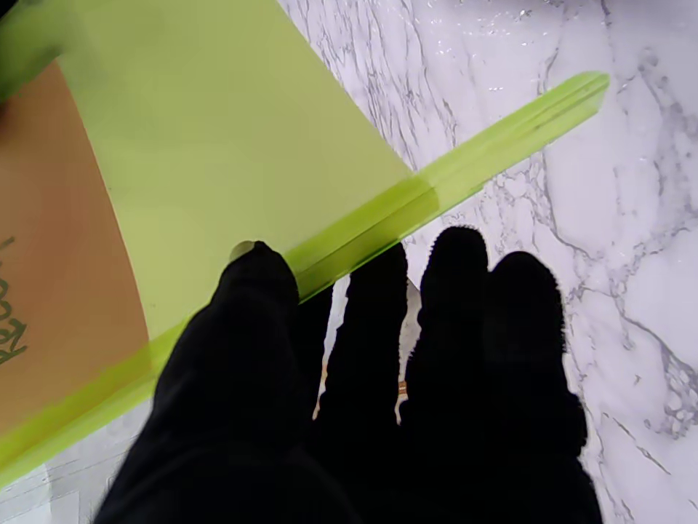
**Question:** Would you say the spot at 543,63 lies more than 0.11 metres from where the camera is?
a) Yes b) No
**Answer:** a

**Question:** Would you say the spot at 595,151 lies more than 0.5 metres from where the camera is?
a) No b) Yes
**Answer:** a

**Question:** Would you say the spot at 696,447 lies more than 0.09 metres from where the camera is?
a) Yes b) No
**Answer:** a

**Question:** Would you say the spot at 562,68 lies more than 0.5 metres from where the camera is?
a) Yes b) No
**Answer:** b

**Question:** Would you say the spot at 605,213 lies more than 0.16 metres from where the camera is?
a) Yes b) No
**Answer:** a

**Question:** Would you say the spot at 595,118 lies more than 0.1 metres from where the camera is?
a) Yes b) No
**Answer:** a

